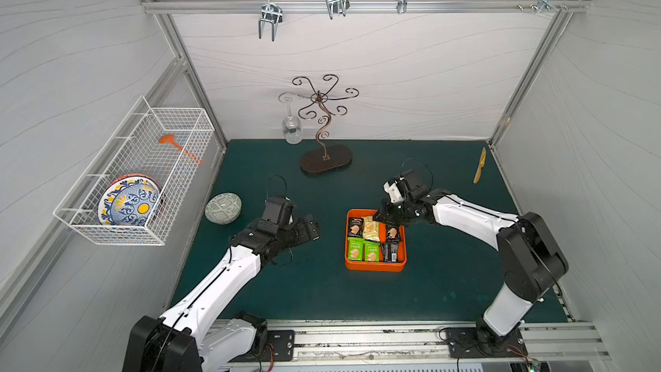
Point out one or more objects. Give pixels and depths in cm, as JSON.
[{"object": "black chocolate bar packet", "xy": [390, 246], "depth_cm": 90.0}, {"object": "aluminium top rail", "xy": [148, 4], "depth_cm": 78.6}, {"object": "orange plastic spoon", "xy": [165, 138], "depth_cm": 79.1}, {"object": "metal single hook", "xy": [402, 5], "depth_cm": 79.5}, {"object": "wooden knife", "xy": [477, 179], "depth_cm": 110.3}, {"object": "aluminium base rail", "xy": [316, 342], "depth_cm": 76.2}]
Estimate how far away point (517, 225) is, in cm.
51.8
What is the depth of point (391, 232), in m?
0.946
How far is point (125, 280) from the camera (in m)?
0.712
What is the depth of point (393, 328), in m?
0.785
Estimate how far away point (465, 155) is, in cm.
119.2
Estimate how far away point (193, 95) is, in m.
1.042
